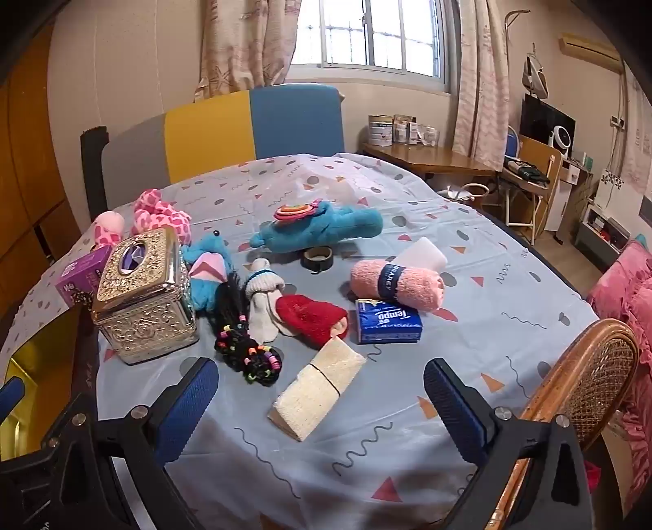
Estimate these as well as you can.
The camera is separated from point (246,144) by 85.8cm.
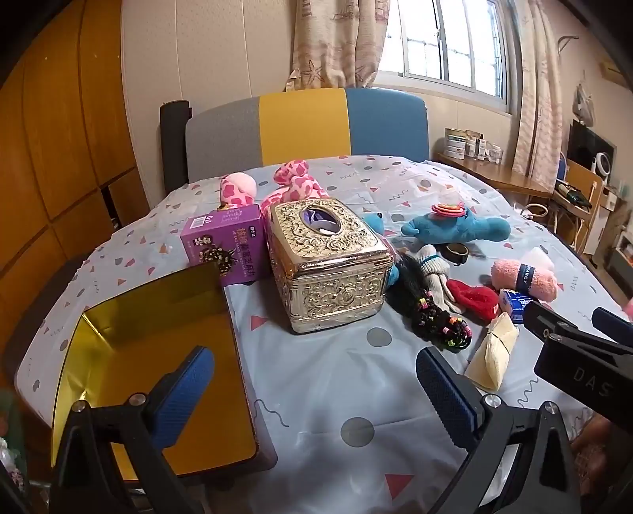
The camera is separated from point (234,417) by 20.5cm.
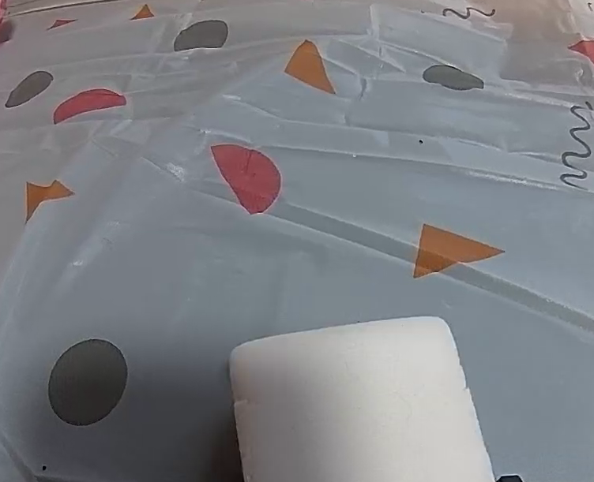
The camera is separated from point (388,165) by 18.8cm.
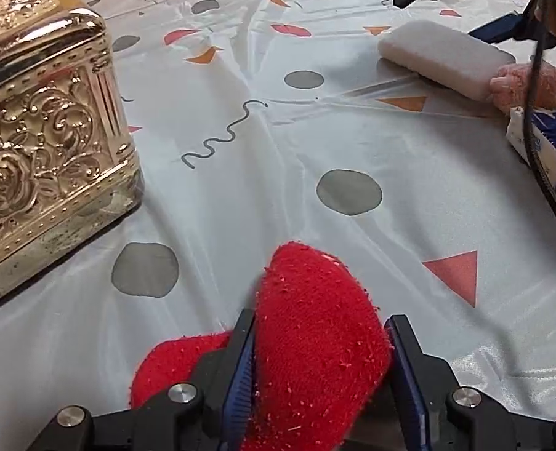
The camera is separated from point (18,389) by 11.4cm.
